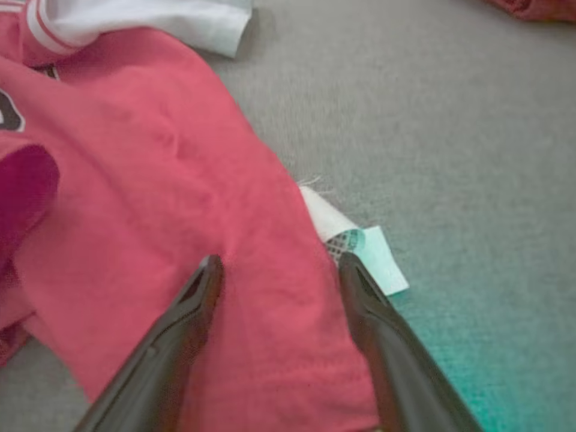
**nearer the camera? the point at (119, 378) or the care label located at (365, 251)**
The nearer one is the point at (119, 378).

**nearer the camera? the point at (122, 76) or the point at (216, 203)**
The nearer one is the point at (216, 203).

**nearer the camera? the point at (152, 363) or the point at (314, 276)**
The nearer one is the point at (152, 363).

